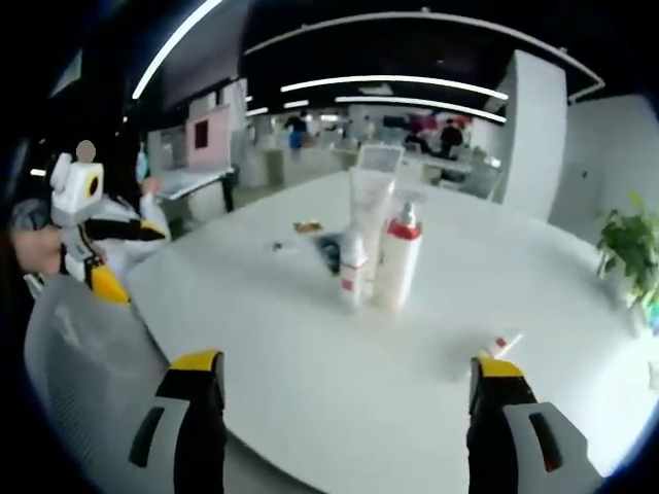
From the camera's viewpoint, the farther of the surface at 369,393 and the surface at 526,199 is the surface at 526,199.
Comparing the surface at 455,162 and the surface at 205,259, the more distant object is the surface at 455,162.
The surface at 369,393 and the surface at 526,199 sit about 293.8 cm from each other.
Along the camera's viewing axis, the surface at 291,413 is 17.7 cm out.
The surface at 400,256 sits 25.8 cm from the camera.
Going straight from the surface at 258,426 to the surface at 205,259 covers 37.1 cm.
